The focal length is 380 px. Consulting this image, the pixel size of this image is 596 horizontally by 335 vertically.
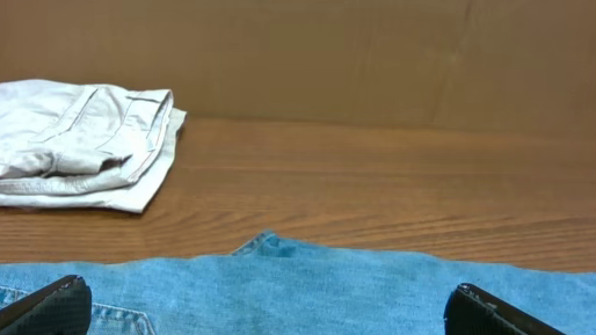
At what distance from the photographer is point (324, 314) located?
30.0cm

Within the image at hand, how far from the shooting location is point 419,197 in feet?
1.561

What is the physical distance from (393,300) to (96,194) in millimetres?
302

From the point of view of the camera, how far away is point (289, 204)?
42.6 centimetres

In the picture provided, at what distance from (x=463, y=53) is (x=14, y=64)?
69.8 centimetres

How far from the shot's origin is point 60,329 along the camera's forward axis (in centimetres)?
7.9

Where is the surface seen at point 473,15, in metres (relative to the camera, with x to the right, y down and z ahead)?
(0.267, -0.232, 0.590)

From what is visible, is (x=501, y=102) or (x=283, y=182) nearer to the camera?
(x=283, y=182)

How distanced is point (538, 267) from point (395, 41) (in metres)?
0.369

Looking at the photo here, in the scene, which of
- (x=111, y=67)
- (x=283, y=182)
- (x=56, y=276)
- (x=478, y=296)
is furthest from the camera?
(x=111, y=67)

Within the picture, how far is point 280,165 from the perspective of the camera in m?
0.500

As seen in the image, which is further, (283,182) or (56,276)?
(283,182)

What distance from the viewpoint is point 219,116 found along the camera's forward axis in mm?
614

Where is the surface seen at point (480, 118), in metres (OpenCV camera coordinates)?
(0.322, -0.086, 0.688)

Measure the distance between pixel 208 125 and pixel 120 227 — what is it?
25.6 cm

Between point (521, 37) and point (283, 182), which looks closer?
point (283, 182)

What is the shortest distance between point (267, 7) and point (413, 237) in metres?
0.372

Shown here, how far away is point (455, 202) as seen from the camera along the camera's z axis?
0.476 meters

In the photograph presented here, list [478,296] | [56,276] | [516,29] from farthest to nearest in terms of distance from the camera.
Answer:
[516,29] → [56,276] → [478,296]

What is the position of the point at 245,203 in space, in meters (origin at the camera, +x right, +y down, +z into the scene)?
(-0.060, 0.040, 0.417)

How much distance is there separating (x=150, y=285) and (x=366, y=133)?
427mm

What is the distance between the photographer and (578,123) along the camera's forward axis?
71.9 centimetres

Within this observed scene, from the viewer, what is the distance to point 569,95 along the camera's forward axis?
2.252ft
